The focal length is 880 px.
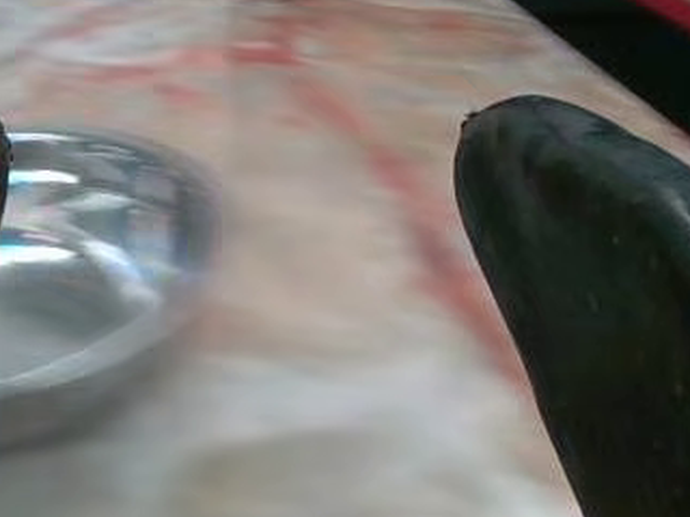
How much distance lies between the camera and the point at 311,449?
0.24 m

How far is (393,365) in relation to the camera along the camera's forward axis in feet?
0.91

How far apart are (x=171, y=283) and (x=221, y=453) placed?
8.0cm

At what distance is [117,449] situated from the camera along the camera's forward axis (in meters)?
0.23

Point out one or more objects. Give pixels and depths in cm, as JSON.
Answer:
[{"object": "bowl", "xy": [72, 270], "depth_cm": 29.8}]

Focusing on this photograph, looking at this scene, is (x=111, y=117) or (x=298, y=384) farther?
(x=111, y=117)

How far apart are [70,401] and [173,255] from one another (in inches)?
3.10

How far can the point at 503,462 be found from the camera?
9.63 inches

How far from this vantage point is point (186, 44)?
52.8 cm

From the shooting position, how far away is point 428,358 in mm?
280

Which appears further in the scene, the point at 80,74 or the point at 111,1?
the point at 111,1

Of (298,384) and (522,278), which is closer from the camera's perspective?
(522,278)

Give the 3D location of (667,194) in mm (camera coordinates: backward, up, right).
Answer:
(-72, 5, 25)

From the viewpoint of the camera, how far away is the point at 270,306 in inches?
11.63

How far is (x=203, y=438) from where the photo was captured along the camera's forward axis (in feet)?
0.79

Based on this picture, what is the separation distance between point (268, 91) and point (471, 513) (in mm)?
294

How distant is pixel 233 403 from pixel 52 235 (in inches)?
4.12

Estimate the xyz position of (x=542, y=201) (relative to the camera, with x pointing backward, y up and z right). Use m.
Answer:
(-0.085, 0.005, 0.018)
